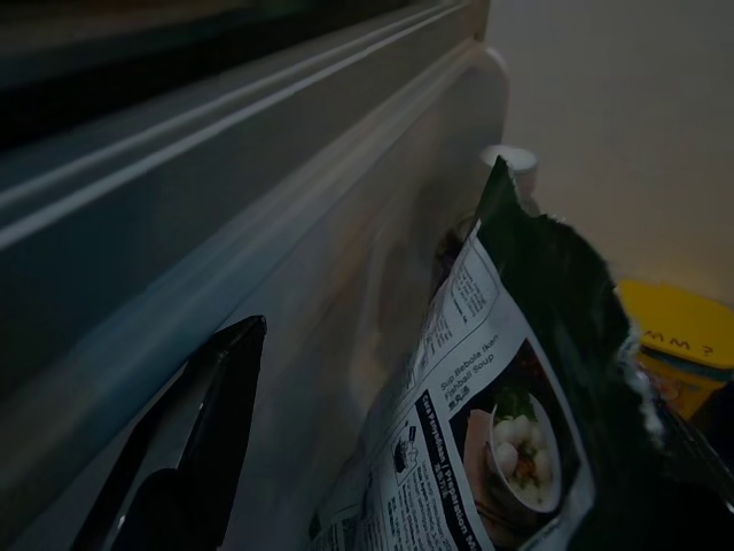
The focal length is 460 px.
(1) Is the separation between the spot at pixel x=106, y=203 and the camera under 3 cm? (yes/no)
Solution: no
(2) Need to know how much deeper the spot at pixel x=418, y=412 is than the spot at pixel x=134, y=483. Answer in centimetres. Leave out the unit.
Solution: 6.0
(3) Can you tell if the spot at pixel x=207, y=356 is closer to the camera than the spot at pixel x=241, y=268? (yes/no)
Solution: yes
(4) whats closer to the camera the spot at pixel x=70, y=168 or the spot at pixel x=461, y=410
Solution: spot at pixel x=70, y=168
